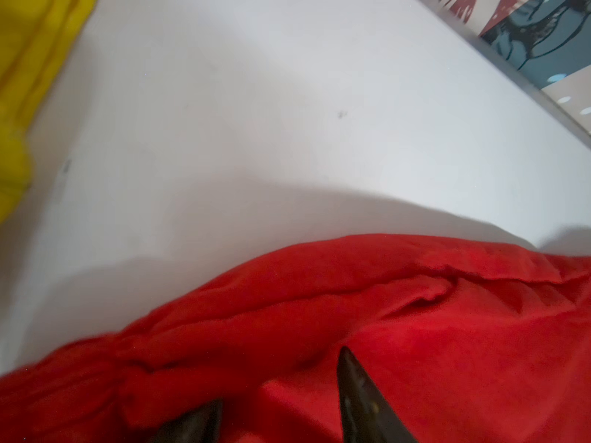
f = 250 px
### Estimate the distance from the camera to point (x=507, y=366). Use inches. Say it as you would aloud.
six inches

### which is deeper point (x=169, y=105) or point (x=345, y=170)
point (x=345, y=170)

### So how far away from us is point (x=364, y=417) in this picture (inches)? Say it as you would aloud.
three inches

### If you measured straight from point (x=101, y=46) to point (x=507, y=366) with a ruler, what would you get (inches)? Say it as you would aloud.
ten inches

### the depth at point (x=101, y=46) (inches)? Say it as you would aloud.
three inches

### How far from the camera would you say point (x=210, y=212) is (inches)? Say it as you would aloud.
four inches

### camera to point (x=40, y=296) distance pls
Use inches. Say it as you would aloud.
three inches

